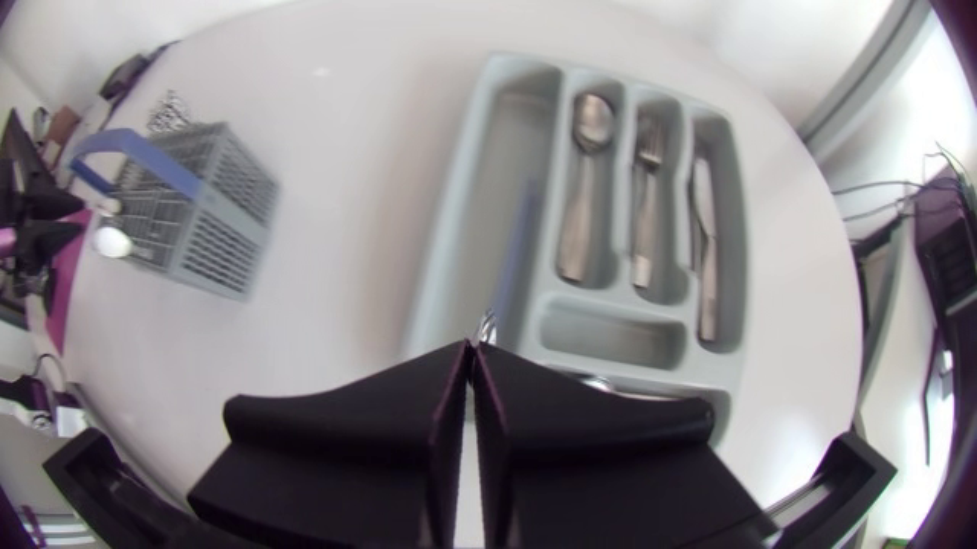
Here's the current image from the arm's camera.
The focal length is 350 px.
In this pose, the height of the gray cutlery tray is 5.8 centimetres.
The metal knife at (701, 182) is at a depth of 31.9 centimetres.
